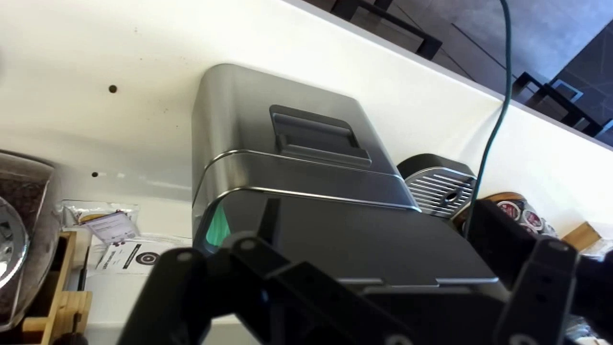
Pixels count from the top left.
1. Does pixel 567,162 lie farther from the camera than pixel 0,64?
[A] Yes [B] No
[A] Yes
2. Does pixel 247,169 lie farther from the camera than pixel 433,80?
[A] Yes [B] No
[B] No
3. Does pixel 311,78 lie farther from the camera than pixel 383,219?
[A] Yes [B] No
[A] Yes
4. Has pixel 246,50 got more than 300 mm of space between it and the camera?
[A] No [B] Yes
[B] Yes
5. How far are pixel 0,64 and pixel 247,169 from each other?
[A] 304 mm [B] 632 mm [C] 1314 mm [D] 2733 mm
[A] 304 mm
